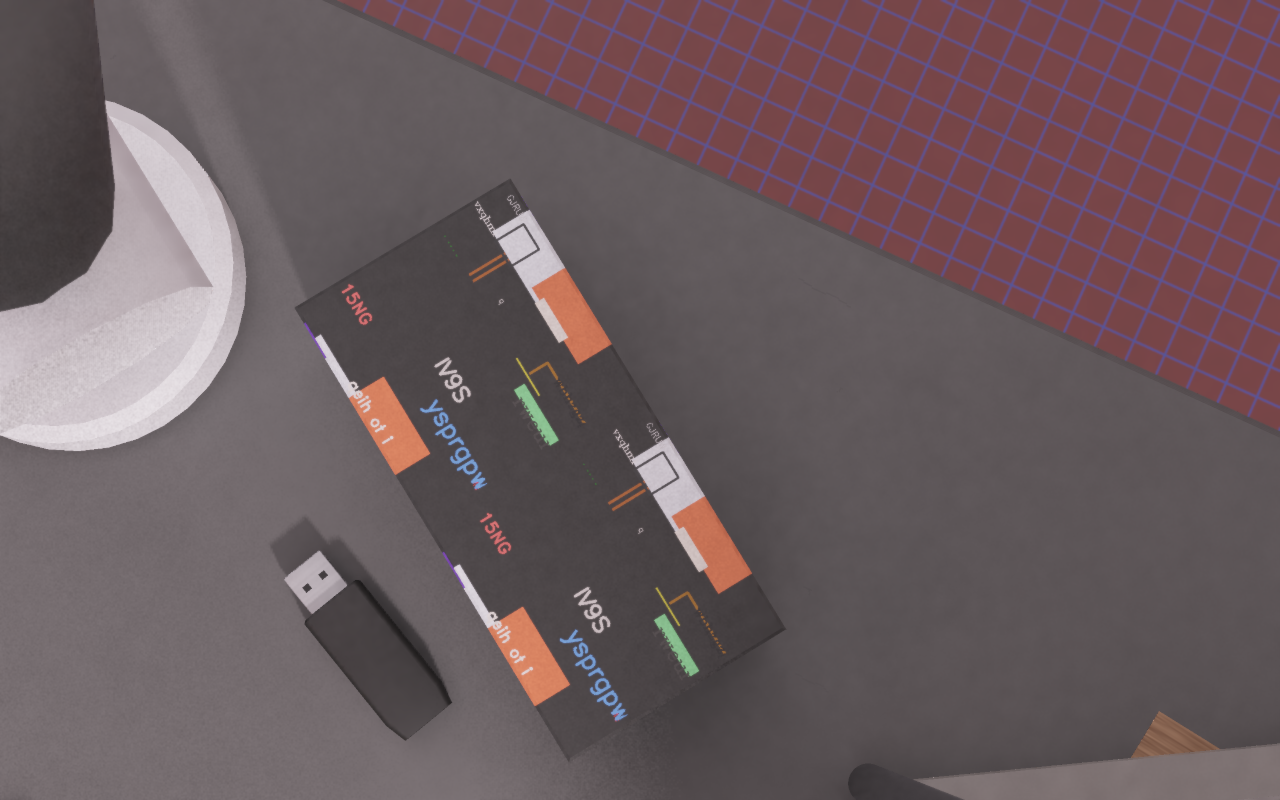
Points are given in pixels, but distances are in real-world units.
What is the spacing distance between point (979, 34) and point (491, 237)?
96.8 centimetres

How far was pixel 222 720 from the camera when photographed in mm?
742

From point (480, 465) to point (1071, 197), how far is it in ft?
3.194

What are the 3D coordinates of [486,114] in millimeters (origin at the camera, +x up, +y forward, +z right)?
(75, 757, -40)

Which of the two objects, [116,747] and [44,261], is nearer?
[44,261]

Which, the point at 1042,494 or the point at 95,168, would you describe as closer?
the point at 95,168

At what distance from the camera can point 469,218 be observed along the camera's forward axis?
0.674m

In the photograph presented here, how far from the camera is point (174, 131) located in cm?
75.5

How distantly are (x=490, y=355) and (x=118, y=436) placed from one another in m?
0.114

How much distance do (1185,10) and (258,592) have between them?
0.986m

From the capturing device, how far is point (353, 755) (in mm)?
741

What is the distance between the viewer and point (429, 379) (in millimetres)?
671

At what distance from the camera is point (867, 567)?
0.748 metres

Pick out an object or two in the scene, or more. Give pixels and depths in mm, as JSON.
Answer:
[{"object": "box", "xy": [540, 469], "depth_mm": 669}]

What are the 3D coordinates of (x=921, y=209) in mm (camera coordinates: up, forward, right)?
(106, 1592, 156)

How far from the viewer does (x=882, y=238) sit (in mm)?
1590

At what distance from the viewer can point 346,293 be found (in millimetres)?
672

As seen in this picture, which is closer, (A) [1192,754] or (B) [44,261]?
(B) [44,261]
